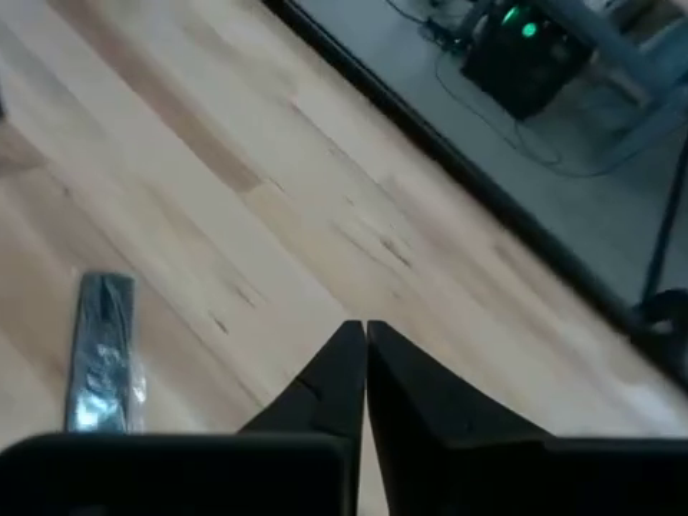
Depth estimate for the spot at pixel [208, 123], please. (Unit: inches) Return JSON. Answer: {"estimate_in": 15.1}
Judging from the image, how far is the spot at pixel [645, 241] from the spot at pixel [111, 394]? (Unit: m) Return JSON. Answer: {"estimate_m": 3.065}
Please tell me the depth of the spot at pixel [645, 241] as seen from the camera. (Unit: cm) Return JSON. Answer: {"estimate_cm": 269.4}
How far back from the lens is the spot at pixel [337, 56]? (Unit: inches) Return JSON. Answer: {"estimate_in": 20.2}
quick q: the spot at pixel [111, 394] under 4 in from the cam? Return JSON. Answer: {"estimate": false}
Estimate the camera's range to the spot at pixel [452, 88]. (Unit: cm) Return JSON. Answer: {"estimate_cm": 270.0}
